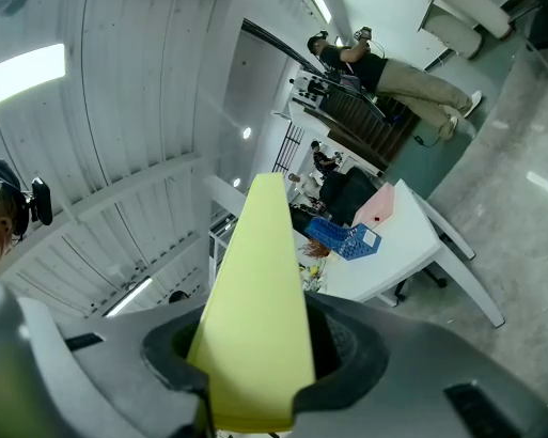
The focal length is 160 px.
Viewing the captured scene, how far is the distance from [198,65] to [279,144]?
621.3cm

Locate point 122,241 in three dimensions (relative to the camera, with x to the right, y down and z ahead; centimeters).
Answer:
(-207.4, 34.4, 171.1)

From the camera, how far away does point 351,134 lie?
11.564ft

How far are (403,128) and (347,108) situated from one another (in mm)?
2106

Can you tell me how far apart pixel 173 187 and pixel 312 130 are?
272.8 centimetres

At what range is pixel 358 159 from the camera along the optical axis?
9.069 ft

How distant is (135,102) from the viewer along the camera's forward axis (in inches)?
38.32

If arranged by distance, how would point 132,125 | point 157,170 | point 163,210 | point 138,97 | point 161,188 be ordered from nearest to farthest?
point 138,97 → point 132,125 → point 157,170 → point 161,188 → point 163,210

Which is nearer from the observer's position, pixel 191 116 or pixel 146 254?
pixel 191 116

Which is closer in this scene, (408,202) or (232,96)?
(408,202)

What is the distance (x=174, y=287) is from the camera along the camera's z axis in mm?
3955

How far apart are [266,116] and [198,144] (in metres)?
6.115

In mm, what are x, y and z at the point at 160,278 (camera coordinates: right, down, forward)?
(-2529, 1366, 3087)

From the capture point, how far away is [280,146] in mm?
7110

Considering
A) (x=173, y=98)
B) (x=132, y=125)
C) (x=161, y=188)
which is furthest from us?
(x=161, y=188)

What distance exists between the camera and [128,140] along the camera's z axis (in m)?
1.147

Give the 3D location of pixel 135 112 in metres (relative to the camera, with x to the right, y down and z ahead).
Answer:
(-1.300, -0.983, 1.038)

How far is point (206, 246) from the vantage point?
3.780 metres

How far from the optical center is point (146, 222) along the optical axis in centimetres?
198.7

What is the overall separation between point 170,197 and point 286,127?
19.940 ft

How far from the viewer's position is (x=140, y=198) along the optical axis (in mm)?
1680

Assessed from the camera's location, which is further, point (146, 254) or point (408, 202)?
point (146, 254)

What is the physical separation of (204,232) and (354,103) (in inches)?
195.26
